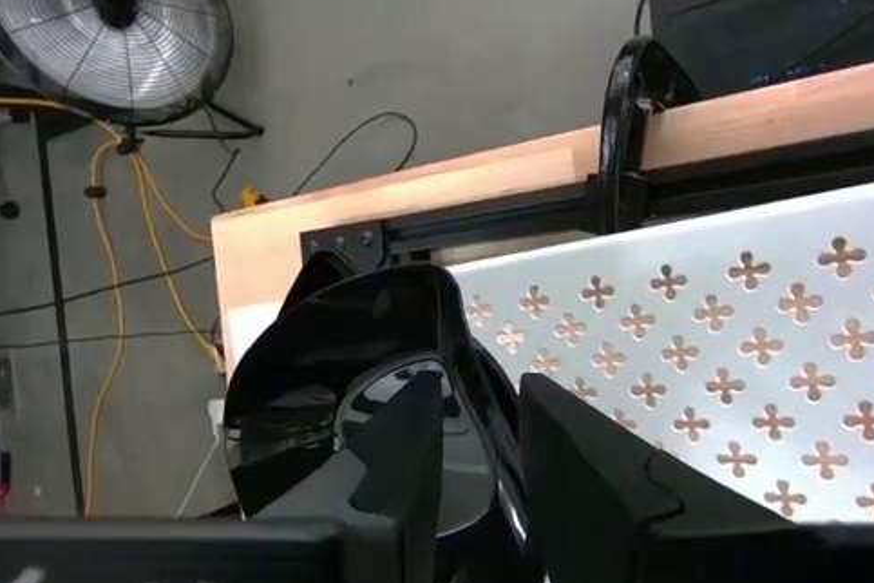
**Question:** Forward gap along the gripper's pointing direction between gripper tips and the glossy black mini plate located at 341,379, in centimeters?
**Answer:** Approximately 2.6 cm.

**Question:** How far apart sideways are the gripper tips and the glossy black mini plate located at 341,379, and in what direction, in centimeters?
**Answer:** 3.2 cm to the left.

